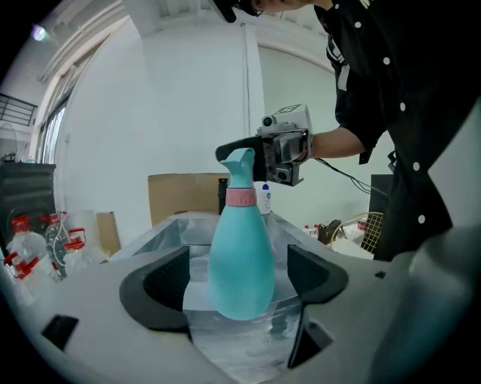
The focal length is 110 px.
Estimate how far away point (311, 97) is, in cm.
88.6
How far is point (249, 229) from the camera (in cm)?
11.4
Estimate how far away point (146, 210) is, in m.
0.578
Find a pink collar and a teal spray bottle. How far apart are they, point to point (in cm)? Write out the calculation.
Pink collar: pixel (243, 198), depth ≈ 11.7 cm
Teal spray bottle: pixel (241, 254), depth ≈ 10.7 cm
Difference across the image ≈ 5.8 cm
Depth difference = 11.7 - 10.7 = 1.0 cm
Straight-line distance = sqrt(difference across the image^2 + depth difference^2) = sqrt(5.8^2 + 1.0^2) = 5.9 cm
